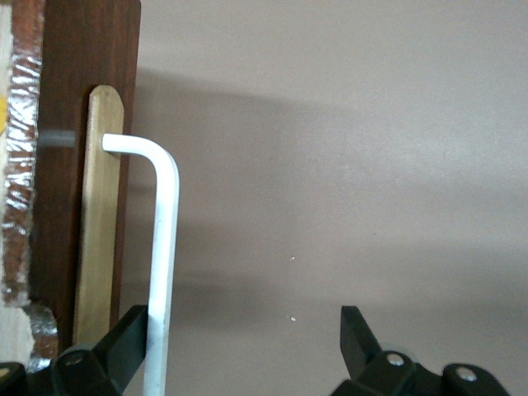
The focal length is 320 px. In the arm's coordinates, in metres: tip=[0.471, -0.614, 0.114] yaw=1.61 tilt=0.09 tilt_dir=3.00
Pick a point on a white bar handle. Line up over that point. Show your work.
White bar handle: pixel (114, 143)
Spot straight below the gripper: (253, 271)
Error right in the picture ≈ -0.056 m
Error up in the picture ≈ 0.089 m
Picture right, in the arm's axes = (cos(yaw), sin(yaw)) = (cos(1.61), sin(1.61)) = (-0.039, 0.999)
Picture up, in the arm's axes = (-sin(yaw), cos(yaw)) = (-0.999, -0.039)
Move = error right × picture right + error up × picture up = -0.056 × (-0.039, 0.999) + 0.089 × (-0.999, -0.039) = (-0.087, -0.059) m
New position = tip + move = (0.471, -0.614) + (-0.087, -0.059) = (0.384, -0.673) m
Distance to move = √((-0.087)² + (-0.059)²) = 0.105 m
Already lined up (within 0.02 m)? 0.105 ≥ 0.02, so no
